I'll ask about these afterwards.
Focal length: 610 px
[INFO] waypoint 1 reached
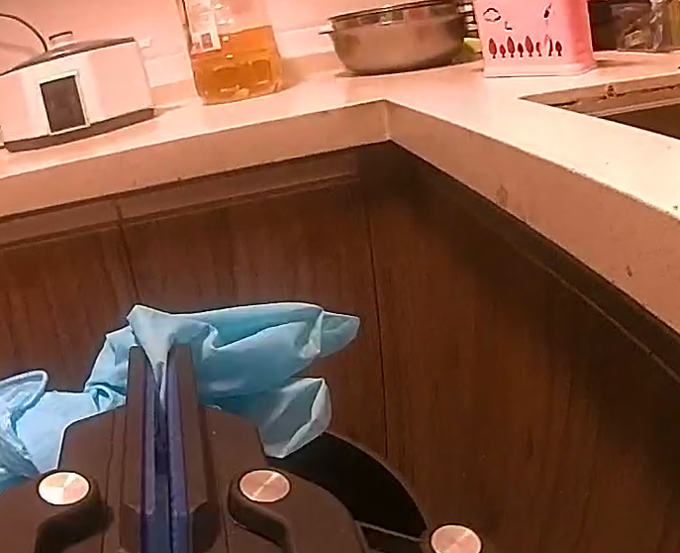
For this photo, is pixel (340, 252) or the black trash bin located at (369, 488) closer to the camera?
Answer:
black trash bin located at (369, 488)
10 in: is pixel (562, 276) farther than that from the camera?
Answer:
Yes
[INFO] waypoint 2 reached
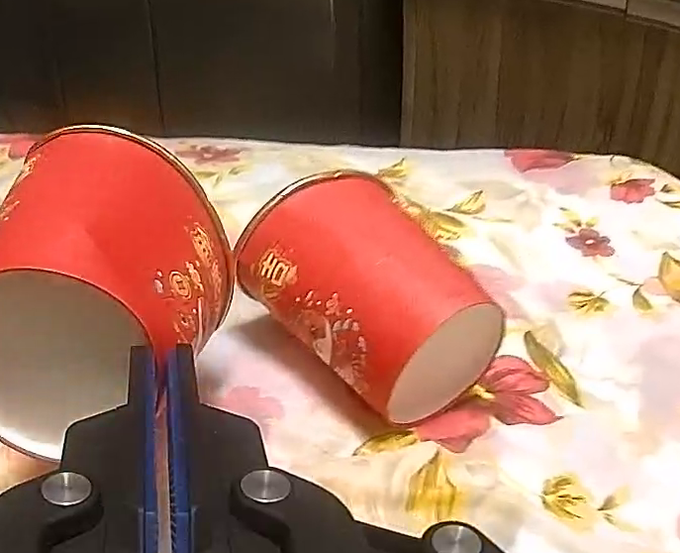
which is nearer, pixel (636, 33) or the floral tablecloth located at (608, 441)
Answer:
floral tablecloth located at (608, 441)
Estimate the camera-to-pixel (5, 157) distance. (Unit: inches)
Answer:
15.3
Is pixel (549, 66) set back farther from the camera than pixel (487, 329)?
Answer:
Yes
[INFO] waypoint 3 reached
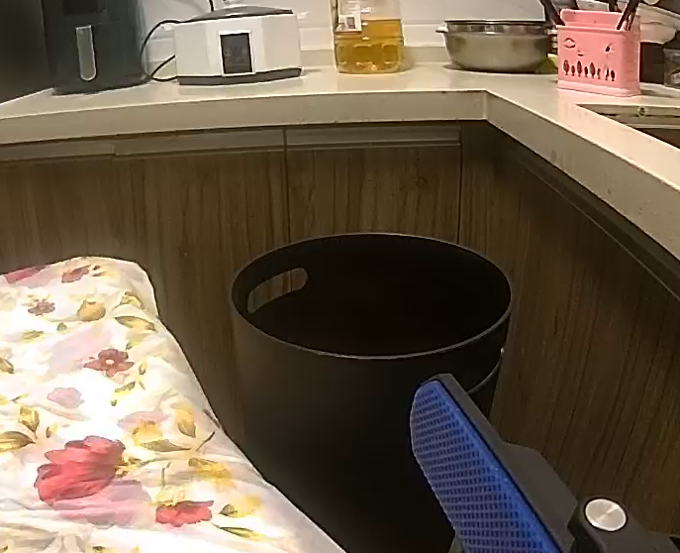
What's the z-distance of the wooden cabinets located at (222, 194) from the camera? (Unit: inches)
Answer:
39.8
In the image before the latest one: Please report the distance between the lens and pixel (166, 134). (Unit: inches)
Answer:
39.4
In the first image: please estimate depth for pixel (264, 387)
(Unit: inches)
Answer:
5.4
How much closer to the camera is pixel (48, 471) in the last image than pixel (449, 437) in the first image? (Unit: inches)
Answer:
15.2
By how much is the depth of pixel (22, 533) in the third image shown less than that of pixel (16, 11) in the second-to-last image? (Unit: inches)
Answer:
29.9
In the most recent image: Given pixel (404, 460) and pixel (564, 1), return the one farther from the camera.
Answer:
pixel (564, 1)
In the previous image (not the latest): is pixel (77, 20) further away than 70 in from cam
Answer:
No
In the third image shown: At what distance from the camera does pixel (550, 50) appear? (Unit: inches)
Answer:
50.9
